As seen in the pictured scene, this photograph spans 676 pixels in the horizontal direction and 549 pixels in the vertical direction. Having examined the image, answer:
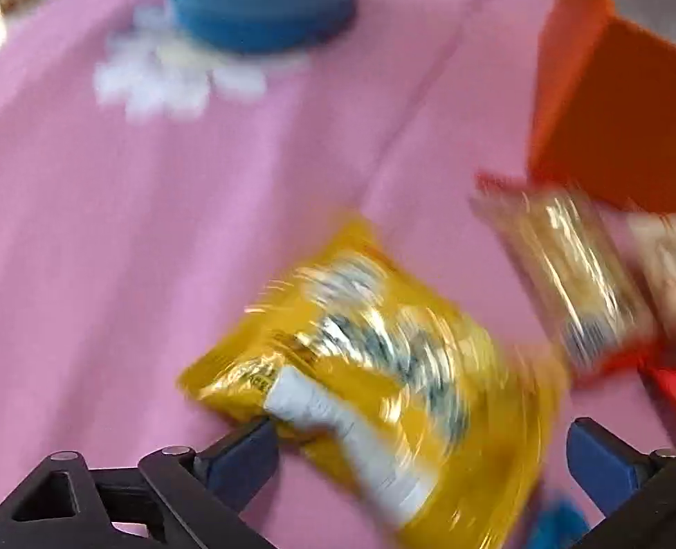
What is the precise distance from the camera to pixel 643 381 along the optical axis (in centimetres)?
19.5

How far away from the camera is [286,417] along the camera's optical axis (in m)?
0.155

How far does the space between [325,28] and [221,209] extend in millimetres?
137

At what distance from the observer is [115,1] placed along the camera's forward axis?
31.1cm

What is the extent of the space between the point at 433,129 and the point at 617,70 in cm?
10.5

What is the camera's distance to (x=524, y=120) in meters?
0.275

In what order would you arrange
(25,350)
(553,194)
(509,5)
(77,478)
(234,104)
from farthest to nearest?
(509,5), (234,104), (553,194), (25,350), (77,478)

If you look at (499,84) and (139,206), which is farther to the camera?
(499,84)

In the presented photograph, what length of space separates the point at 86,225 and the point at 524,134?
0.231m

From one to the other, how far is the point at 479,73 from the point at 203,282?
209mm

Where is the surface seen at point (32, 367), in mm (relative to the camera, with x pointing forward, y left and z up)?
(180, 125, -35)

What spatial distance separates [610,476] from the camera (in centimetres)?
10.2

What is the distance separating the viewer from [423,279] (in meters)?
0.213

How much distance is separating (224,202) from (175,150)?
0.146ft

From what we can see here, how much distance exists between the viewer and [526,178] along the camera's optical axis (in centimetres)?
25.0

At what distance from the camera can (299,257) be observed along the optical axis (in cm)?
21.3

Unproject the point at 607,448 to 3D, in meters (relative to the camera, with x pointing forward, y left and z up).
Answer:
(0.105, -0.063, -0.042)

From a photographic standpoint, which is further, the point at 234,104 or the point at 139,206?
the point at 234,104

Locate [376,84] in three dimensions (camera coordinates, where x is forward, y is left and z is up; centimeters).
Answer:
(27.8, -1.9, 10.7)

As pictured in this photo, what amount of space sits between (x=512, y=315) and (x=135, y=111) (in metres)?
0.217

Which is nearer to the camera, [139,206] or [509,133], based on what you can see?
[139,206]

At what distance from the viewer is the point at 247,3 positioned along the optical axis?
0.252m

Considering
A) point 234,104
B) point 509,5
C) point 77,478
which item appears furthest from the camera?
point 509,5
